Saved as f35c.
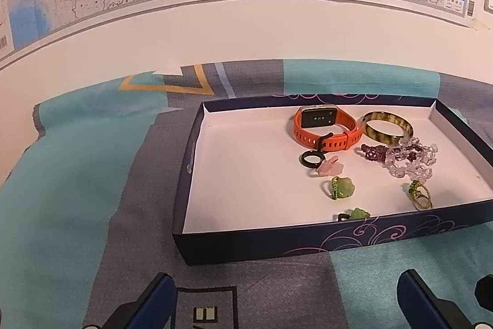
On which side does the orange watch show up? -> right
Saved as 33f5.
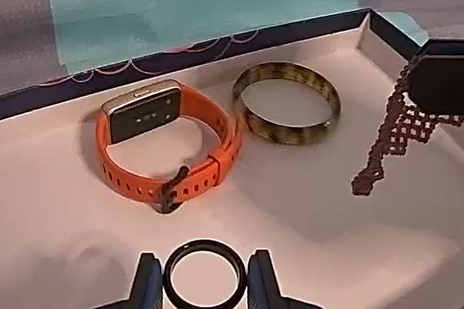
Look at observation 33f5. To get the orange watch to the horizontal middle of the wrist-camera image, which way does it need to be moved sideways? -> right
